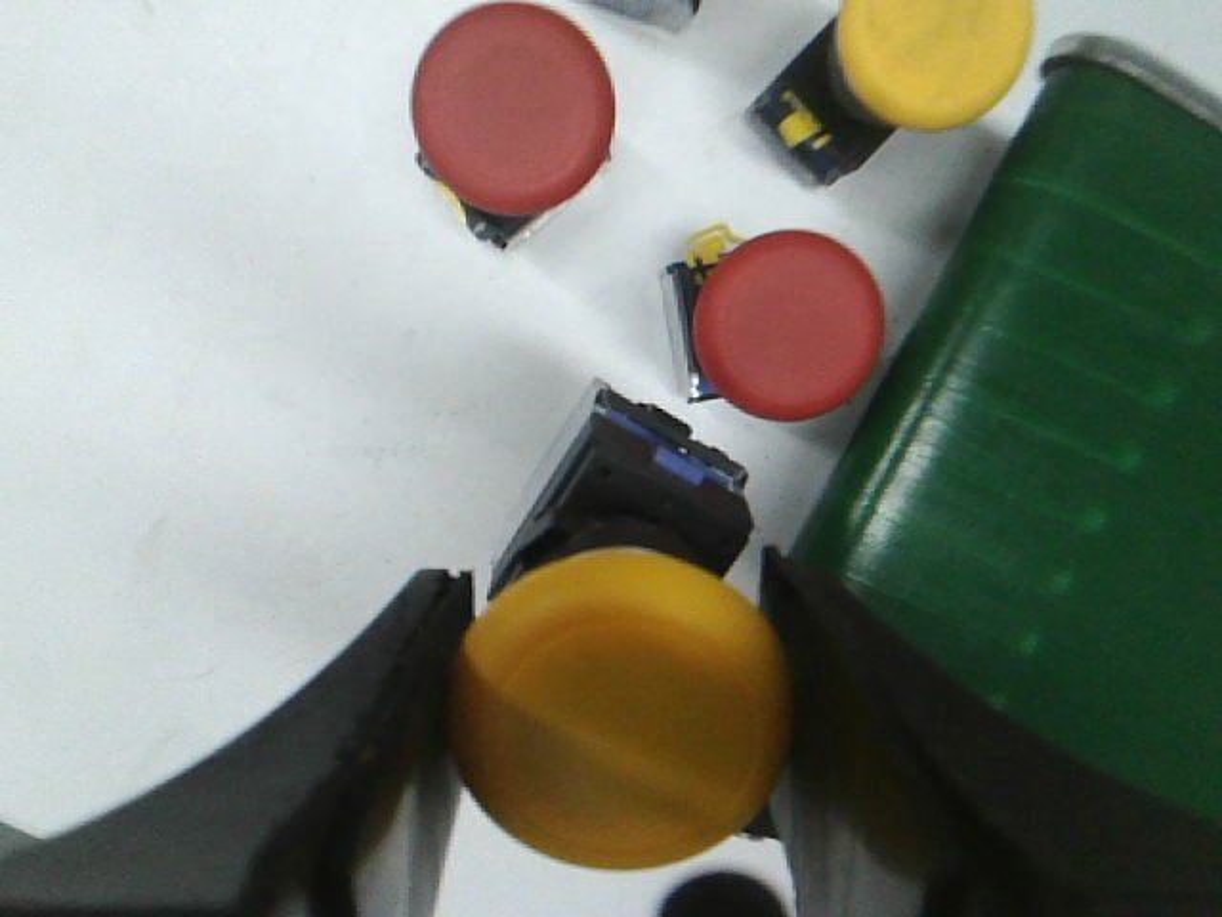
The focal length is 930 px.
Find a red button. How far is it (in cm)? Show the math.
Pixel: (791, 304)
Edge pixels: (695, 325), (883, 325)
Size in the image = 883 - 695 = 188 px
Physical size ≈ 3.7 cm
Distance from the camera = focal length * physical size / size in the image = 930 * 3.7 / 188 = 18.3 cm
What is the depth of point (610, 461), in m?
0.145
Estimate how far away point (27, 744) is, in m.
0.259
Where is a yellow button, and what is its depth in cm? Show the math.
Pixel: (621, 682)
Edge pixels: (451, 708), (789, 708)
Size in the image = 789 - 451 = 338 px
Physical size ≈ 3.9 cm
Distance from the camera = focal length * physical size / size in the image = 930 * 3.9 / 338 = 10.7 cm
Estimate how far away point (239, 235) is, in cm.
24.9
